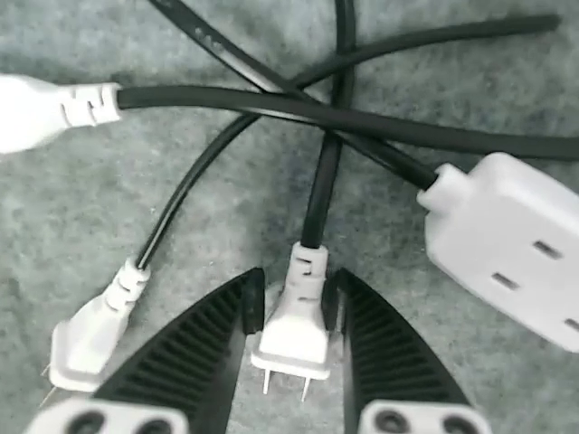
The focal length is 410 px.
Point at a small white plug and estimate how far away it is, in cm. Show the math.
Position in the image: (85, 339)
Edge pixels: (74, 314), (121, 336)
Apparent span = √((121 − 74)² + (336 − 314)²) = 52 px
Actual span ≈ 1.4 cm
Depth = focal length × actual span ÷ apparent span = 410 × 1.4 ÷ 52 = 11.0 cm
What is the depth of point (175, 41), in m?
0.105
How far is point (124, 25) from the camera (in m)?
0.104
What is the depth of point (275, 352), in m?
0.115
